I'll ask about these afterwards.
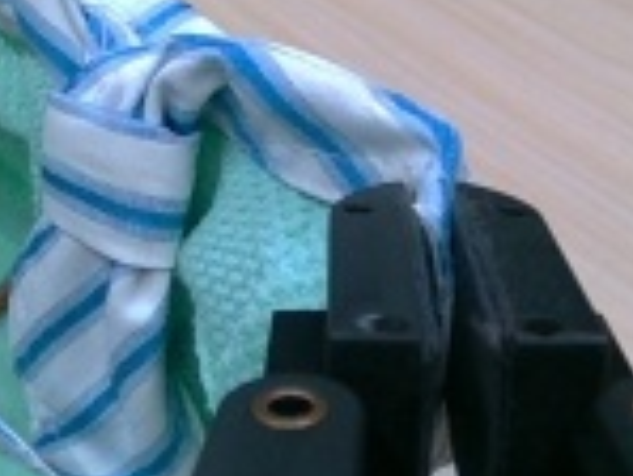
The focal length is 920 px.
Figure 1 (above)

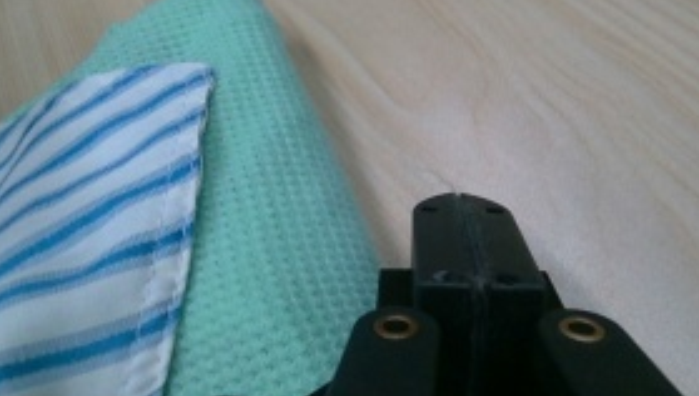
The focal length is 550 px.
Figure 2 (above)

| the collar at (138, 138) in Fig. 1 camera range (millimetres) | 102 |
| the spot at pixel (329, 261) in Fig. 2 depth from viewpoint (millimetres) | 99 |
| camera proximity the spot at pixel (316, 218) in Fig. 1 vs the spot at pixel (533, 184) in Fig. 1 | spot at pixel (316, 218) in Fig. 1 |
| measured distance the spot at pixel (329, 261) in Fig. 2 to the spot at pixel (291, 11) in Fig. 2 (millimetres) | 110 |
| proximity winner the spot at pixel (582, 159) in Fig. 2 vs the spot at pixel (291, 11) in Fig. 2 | spot at pixel (582, 159) in Fig. 2 |
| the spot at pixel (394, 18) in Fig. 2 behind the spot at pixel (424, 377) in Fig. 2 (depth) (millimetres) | 107 |
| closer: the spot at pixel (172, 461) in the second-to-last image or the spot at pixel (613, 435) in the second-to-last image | spot at pixel (613, 435) in the second-to-last image |
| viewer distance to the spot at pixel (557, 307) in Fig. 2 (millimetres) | 77 |
